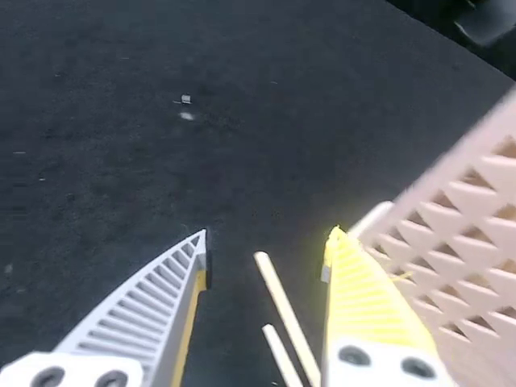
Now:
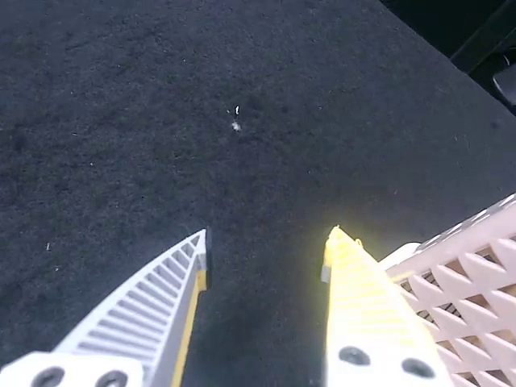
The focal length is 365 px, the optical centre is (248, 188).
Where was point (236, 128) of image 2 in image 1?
[189, 118]
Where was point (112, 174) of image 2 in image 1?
[66, 187]
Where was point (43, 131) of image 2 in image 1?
out of view
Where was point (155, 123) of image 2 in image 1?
[104, 127]
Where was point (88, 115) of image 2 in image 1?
[32, 131]
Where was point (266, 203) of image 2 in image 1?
[230, 189]
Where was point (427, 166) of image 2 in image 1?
[391, 123]
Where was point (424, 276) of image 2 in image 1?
[389, 235]
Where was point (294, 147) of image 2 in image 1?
[253, 127]
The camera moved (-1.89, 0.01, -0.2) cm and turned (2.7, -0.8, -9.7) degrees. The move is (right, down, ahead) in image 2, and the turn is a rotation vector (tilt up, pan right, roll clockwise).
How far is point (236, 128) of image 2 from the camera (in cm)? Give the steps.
In image 1: (189, 118)
Lens distortion: small
Without the rotation = (189, 118) rotated by (-2.7, 0.8, 9.7) degrees = (206, 127)
Shift in x = 206 - 236 = -30 px
Pixels from centre = 206 - 248 = -42 px
Depth = (focal length * move right - pixels from centre * move ahead) / shift = (365 * (-1.89) - (-42) * (-0.2)) / (-30) = (-689.85 - 8.4) / (-30) = -698.25 / (-30) = 23.3 cm
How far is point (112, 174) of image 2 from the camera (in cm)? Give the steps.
In image 1: (66, 187)
Lens distortion: small
Without the rotation = (66, 187) rotated by (-2.7, 0.8, 9.7) degrees = (74, 174)
Shift in x = 74 - 112 = -38 px
Pixels from centre = 74 - 248 = -174 px
Depth = (focal length * move right - pixels from centre * move ahead) / shift = (365 * (-1.89) - (-174) * (-0.2)) / (-38) = (-689.85 - 34.8) / (-38) = -724.65 / (-38) = 19.1 cm
